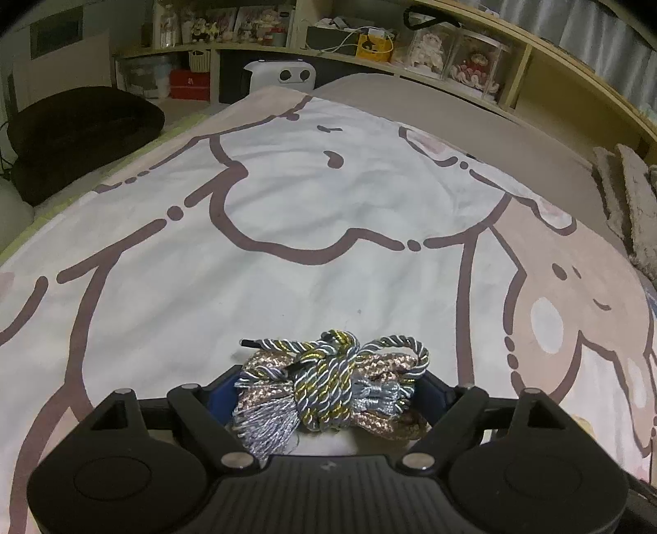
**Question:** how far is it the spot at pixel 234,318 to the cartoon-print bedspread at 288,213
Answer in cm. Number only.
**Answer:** 10.1

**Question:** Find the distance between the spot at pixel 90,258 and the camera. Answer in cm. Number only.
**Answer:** 16.3

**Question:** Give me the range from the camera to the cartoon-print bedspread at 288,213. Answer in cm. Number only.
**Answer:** 22.9

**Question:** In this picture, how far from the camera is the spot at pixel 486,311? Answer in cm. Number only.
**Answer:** 21.2

